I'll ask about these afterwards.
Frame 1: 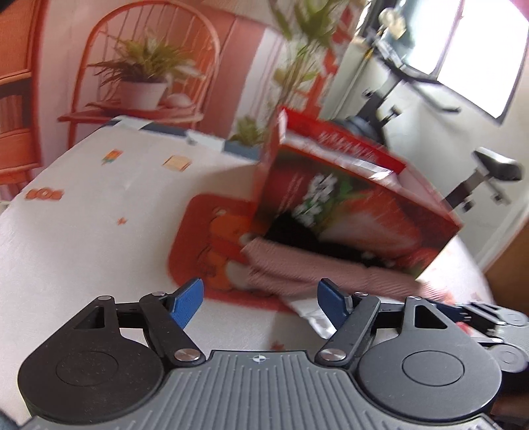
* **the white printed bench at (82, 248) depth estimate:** 213 mm
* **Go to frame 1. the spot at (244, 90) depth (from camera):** 740 mm
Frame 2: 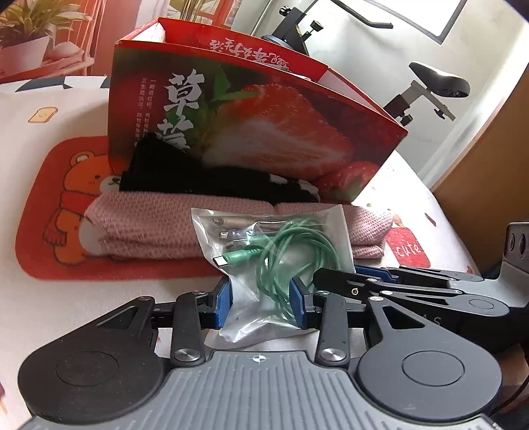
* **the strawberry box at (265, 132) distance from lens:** 208 mm
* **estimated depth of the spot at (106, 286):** 145 mm
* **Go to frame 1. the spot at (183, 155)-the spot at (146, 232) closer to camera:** the spot at (146, 232)
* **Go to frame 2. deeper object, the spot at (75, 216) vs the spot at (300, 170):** the spot at (300, 170)
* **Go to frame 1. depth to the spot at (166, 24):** 465 mm
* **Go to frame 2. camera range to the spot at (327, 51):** 1019 mm
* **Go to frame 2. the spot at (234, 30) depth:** 1036 mm
